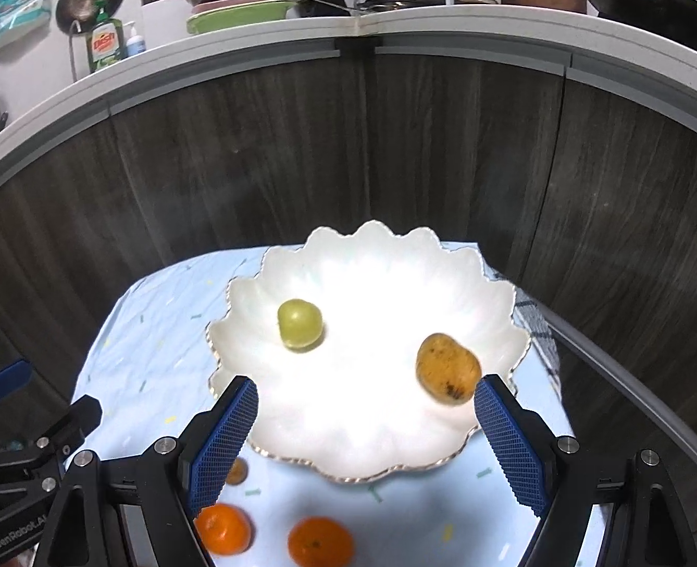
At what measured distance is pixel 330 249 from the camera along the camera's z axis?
14.88 inches

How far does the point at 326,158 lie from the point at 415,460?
0.541 m

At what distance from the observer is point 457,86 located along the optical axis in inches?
14.43

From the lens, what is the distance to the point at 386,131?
21.40 inches

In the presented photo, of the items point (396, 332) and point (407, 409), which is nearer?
point (407, 409)

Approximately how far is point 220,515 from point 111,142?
49.3 centimetres

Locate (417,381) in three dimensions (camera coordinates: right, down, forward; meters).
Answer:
(0.063, 0.091, 0.285)

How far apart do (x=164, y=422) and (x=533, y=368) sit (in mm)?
379

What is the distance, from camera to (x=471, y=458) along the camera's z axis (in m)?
0.226

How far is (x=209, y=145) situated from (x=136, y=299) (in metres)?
0.266

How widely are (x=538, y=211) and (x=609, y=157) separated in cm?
12.9

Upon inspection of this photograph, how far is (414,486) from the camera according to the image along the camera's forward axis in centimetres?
21.6

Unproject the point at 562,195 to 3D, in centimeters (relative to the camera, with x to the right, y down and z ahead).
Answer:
(25.3, -10.6, 31.0)

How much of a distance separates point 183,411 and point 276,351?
0.397 ft

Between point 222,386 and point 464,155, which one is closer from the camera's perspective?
point 222,386

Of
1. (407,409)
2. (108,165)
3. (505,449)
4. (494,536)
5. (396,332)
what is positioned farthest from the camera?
(108,165)

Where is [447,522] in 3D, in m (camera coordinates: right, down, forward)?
(0.074, 0.184, 0.188)

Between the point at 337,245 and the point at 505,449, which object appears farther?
the point at 337,245

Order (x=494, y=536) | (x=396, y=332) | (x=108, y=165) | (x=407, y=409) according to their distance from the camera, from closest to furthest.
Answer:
(x=494, y=536) < (x=407, y=409) < (x=396, y=332) < (x=108, y=165)

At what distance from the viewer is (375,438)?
24.6 centimetres

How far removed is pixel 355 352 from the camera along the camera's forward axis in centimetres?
31.9

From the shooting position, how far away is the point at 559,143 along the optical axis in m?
0.282

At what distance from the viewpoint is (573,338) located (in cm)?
36.9
